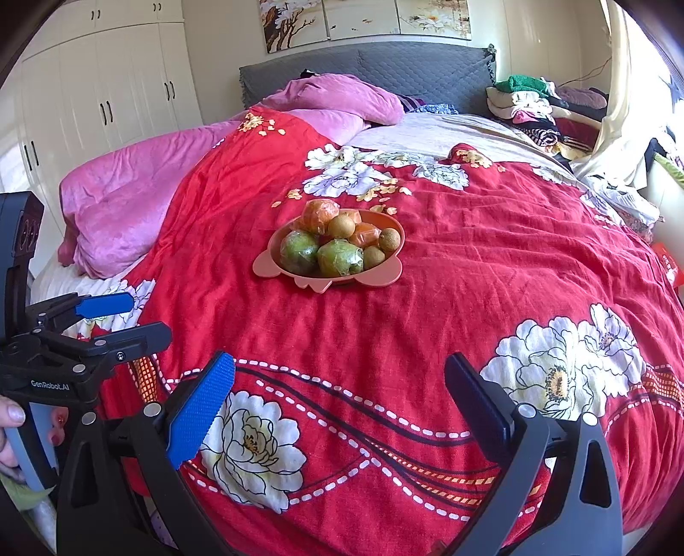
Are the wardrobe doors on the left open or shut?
They are shut.
I need the depth offset of the spot at 437,232 relative to the spot at 564,305, please. Answer in cm.
12.6 centimeters
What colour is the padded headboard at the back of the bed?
Grey.
How far off is the red quilt at 470,265 from whoever took this picture in cm?
23.4 centimeters
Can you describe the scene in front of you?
I see a bedroom with a large bed covered by a red floral quilt, with a shallow bowl of wrapped produce resting on it. A pink blanket is bunched up on the left, and clothes are piled near the curtain on the right. White wardrobes stand along the left wall, and pictures hang above the headboard.
What's the range from the camera to the pink blanket at 128,202 in cm?
35.9 centimeters
I want to know how far the spot at 537,305 is from the camera. Answer in cm.
17.6 centimeters
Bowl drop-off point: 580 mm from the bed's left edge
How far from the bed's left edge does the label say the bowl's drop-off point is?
The label gives the drop-off point as 580 mm from the bed's left edge.
